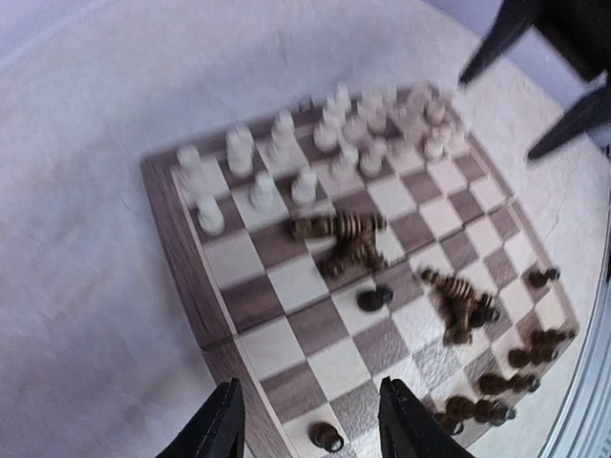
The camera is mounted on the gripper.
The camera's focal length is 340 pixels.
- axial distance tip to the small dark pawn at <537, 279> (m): 0.13
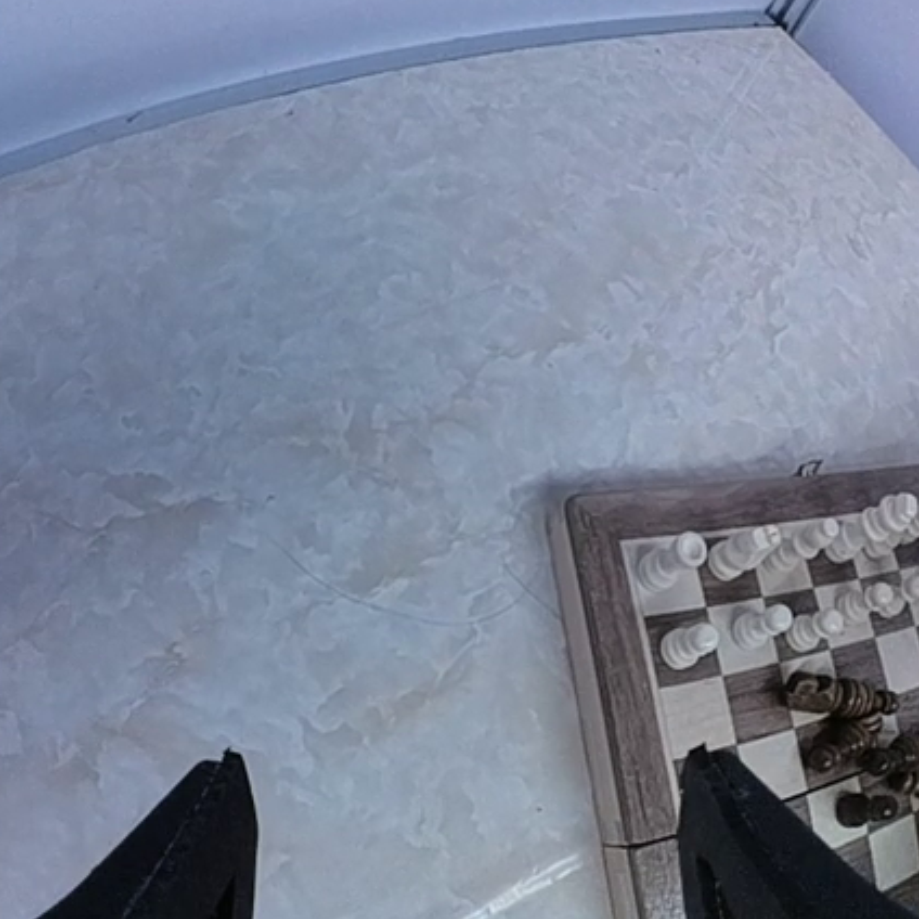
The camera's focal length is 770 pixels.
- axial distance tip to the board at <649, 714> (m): 0.13
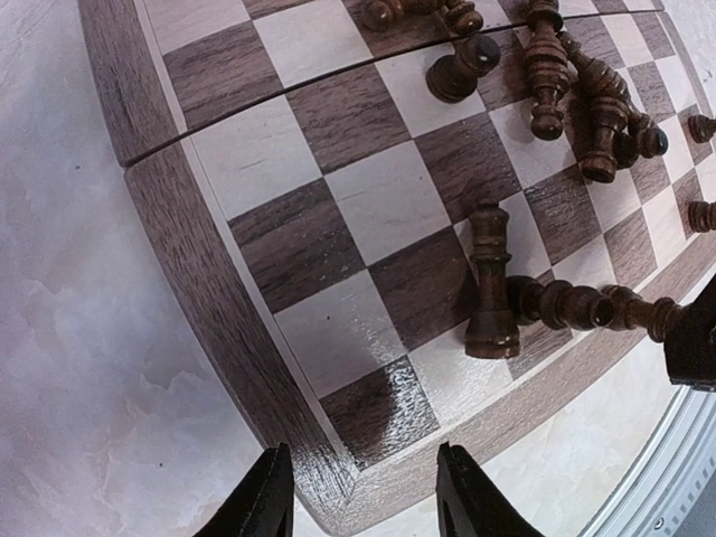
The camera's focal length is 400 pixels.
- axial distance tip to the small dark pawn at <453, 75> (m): 0.06
